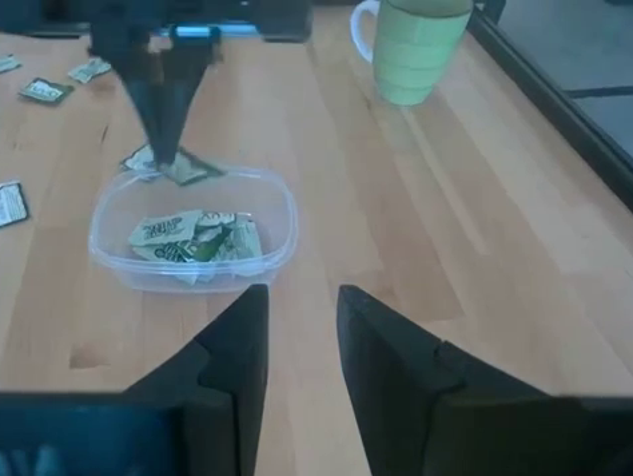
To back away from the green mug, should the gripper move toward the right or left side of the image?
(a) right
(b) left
(b) left

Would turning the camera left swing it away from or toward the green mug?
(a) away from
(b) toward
(a) away from

